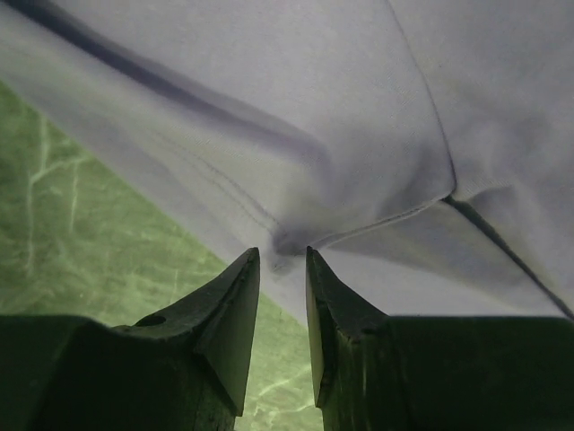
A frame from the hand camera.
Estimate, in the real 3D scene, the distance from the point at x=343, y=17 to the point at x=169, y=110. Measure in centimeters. 6.9 cm
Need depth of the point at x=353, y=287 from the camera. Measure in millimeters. 168 mm
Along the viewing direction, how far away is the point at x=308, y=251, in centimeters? 14.8 cm
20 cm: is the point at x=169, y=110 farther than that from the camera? no
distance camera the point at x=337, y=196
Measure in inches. 5.2 in
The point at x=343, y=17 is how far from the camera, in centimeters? 10.4 cm
